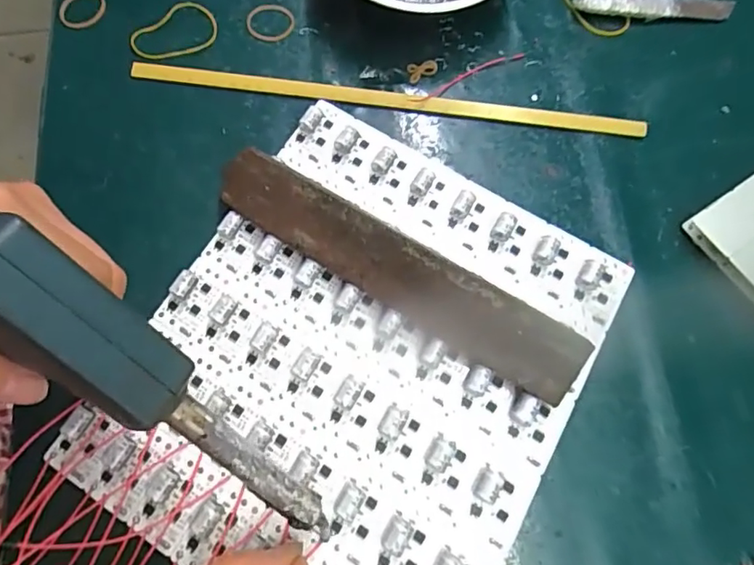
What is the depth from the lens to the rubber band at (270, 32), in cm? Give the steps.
Edge pixels: (245, 23), (295, 23)
Real size across the line of sight ≈ 3.3 cm
Apparent size = 295 - 245 = 50 px
Focal length ≈ 540 px
Depth = focal length · real size / apparent size = 540 · 3.3 / 50 = 35.6 cm
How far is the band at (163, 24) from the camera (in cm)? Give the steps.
Edge pixels: (139, 59), (212, 11)
Real size across the line of sight ≈ 5.7 cm
Apparent size = √((212 - 139)² + (59 - 11)²) = 87 px
Depth = focal length · real size / apparent size = 540 · 5.7 / 87 = 35.4 cm
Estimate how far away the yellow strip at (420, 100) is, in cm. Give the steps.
Edge pixels: (131, 71), (646, 132)
Real size across the line of sight ≈ 31.9 cm
Apparent size = √((646 - 131)² + (132 - 71)²) = 519 px
Depth = focal length · real size / apparent size = 540 · 31.9 / 519 = 33.2 cm
